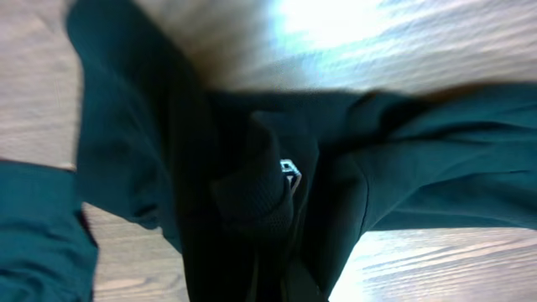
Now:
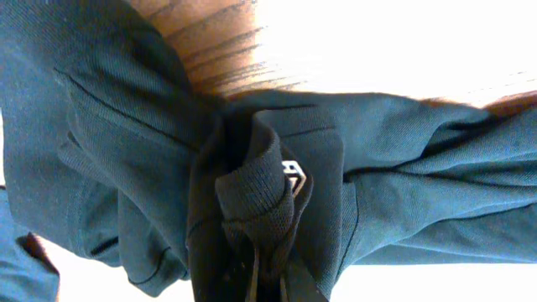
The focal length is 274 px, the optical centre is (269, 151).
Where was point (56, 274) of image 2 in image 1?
[96, 248]
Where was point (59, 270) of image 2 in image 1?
[99, 244]
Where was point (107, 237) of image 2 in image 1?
[147, 203]
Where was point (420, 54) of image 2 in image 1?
[368, 61]
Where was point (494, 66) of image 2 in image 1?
[421, 69]
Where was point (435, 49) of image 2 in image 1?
[378, 58]
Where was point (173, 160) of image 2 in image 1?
[201, 133]
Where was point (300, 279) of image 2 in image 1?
on the gripper
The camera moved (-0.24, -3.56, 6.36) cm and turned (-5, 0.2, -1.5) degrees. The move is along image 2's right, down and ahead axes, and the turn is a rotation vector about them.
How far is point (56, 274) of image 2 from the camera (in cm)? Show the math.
Match in image 1: (96, 248)
Lens distortion: small
With the camera's turn undone = (96, 248) rotated by (5, -0.2, 1.5) degrees = (97, 218)
Shift in y = 218 - 274 = -56 px
Pixels from centre = 218 - 151 = 67 px
Depth = (focal length * move down - pixels from centre * move ahead) / shift = (274 * (-3.56) - 67 * 6.36) / (-56) = (-975.44 - 426.12) / (-56) = -1401.56 / (-56) = 25.0 cm
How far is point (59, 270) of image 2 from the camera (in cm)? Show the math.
Match in image 1: (99, 244)
Lens distortion: small
With the camera's turn undone = (99, 244) rotated by (5, -0.2, 1.5) degrees = (100, 214)
Shift in y = 214 - 270 = -56 px
Pixels from centre = 214 - 151 = 63 px
Depth = (focal length * move down - pixels from centre * move ahead) / shift = (274 * (-3.56) - 63 * 6.36) / (-56) = (-975.44 - 400.68) / (-56) = -1376.12 / (-56) = 24.6 cm
